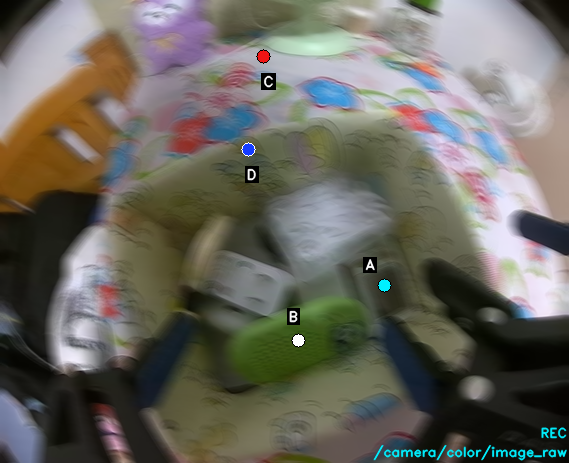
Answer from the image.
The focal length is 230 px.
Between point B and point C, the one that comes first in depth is point B.
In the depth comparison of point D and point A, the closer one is point D.
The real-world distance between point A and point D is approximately 5.2 inches.
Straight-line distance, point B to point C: 16.3 inches.
